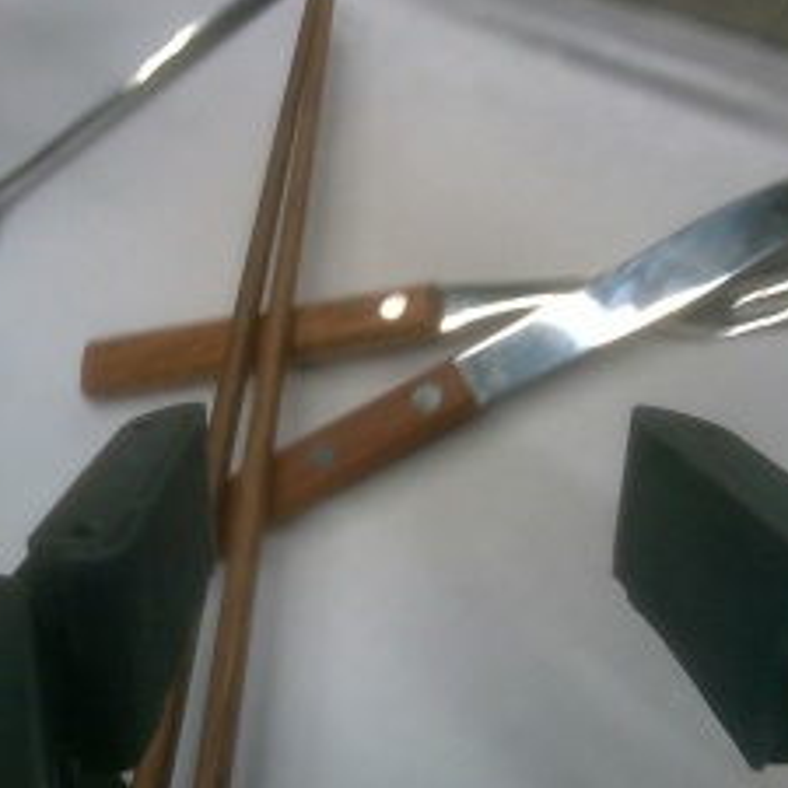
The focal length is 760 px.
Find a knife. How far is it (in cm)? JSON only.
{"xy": [726, 243], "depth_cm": 16.8}
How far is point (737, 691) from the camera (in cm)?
7.7
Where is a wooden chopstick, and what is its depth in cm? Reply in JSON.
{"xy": [246, 516], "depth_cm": 17.0}
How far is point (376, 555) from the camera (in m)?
0.170
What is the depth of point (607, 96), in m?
0.207
